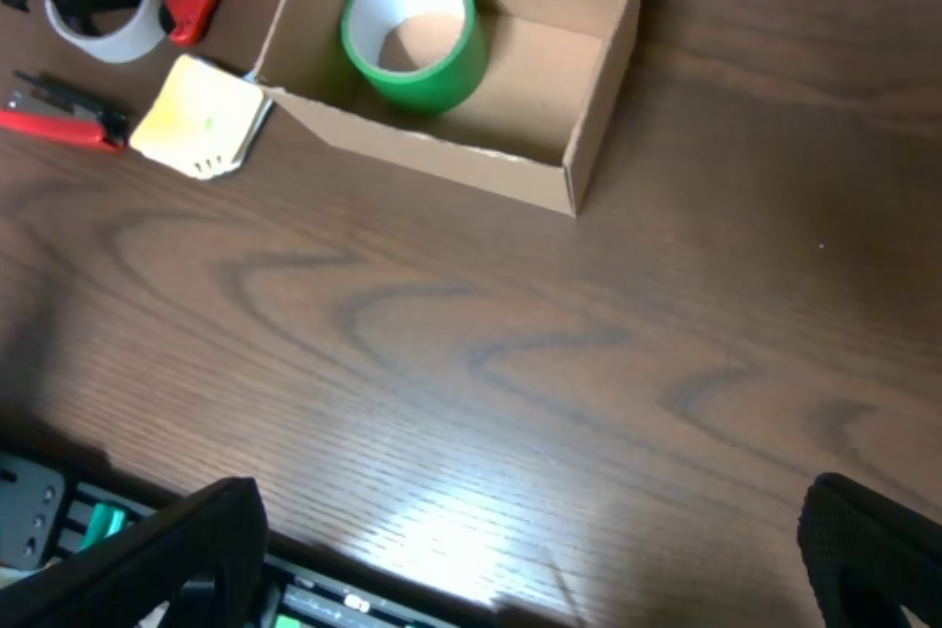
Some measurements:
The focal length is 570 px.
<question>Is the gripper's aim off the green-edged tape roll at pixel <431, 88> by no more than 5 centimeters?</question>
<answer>nope</answer>
